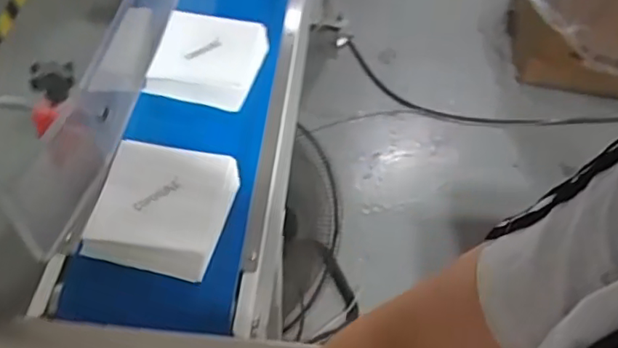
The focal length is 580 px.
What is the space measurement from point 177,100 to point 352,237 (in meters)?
0.99

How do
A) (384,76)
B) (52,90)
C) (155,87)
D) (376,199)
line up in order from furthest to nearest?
(384,76) → (376,199) → (155,87) → (52,90)

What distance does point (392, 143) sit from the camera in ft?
5.76

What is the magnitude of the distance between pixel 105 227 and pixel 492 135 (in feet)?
4.98

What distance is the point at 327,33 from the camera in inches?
80.23

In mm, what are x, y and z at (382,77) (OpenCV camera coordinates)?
(250, -326, 1953)

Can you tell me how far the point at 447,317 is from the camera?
319 mm

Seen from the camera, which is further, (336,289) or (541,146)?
(541,146)

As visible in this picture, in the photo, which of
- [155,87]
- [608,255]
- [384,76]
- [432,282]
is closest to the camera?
[608,255]

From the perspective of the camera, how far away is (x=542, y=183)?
176.3cm

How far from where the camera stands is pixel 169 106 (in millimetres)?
680

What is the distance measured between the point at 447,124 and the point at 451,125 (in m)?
0.01

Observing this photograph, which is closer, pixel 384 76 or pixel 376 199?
pixel 376 199

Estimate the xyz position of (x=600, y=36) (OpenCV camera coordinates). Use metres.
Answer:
(0.846, -0.397, 1.672)

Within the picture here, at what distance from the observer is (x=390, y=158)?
172.4 centimetres

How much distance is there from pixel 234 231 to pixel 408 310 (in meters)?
0.27

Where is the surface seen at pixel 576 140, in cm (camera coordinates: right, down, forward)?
(83.8, -10.3, 180.5)

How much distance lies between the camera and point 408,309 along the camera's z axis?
0.34 m

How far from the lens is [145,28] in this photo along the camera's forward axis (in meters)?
0.71

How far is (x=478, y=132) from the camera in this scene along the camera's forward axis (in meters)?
1.83

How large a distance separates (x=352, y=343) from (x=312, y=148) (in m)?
1.05

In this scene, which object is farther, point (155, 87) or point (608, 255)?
point (155, 87)

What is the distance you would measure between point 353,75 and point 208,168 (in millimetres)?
1388
